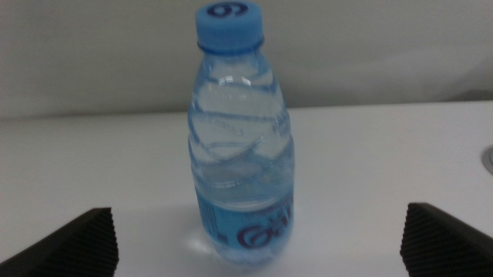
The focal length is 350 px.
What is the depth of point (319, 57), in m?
0.375
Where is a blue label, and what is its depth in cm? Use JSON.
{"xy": [249, 230], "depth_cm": 21.5}
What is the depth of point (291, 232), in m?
0.257
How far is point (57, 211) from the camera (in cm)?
28.4
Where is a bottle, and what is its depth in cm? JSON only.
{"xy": [239, 195], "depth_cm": 19.9}
